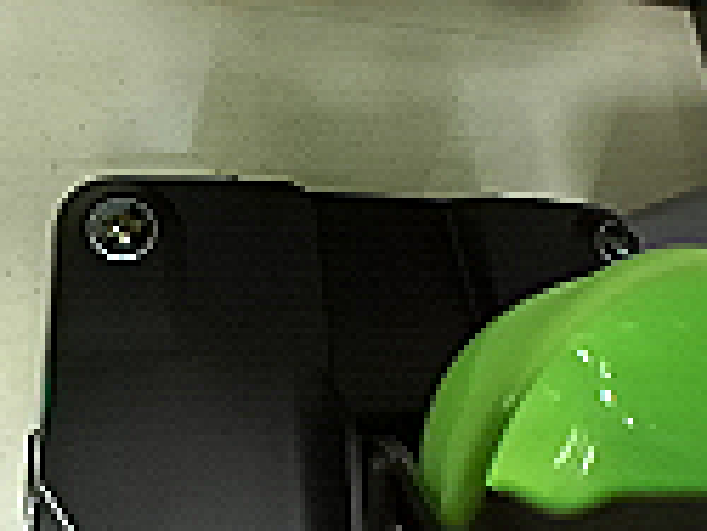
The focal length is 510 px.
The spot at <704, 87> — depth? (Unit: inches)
I'd estimate 49.5 inches.
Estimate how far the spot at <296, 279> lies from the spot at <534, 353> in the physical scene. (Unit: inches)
Around 13.5 inches.
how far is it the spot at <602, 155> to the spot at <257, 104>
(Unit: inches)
Roughly 28.7 inches in a straight line.
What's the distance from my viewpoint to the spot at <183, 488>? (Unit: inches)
Its depth is about 15.4 inches.
